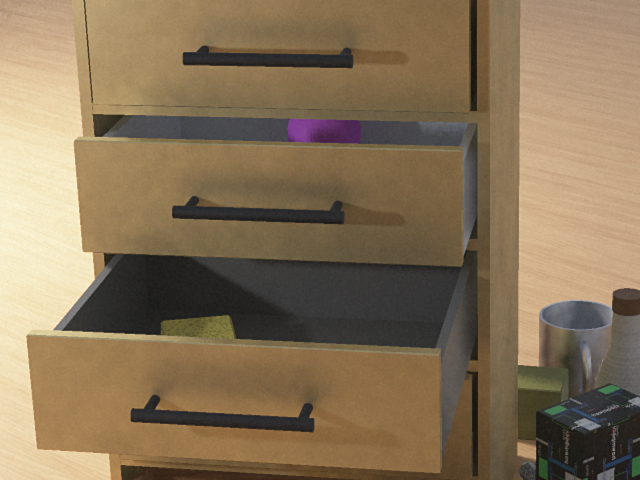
Question: If I'm looking through this camera, how far away is the mug @ column 575, row 340?
Answer: 2.02 metres

Question: Between the mug @ column 575, row 340 and the surface at column 299, row 169, how far is it?
Answer: 0.64 metres

Question: Give the depth of the surface at column 467, row 472 relative to the camera.
Answer: 1.62 metres

Question: Estimate depth: the surface at column 239, row 242.
Answer: 1.52 metres

Question: If I'm looking through this camera, how far away is the surface at column 208, row 158?
Answer: 1.50 metres

Question: How far is the surface at column 299, row 169 from me, looking through this camera?
Answer: 1.49 metres

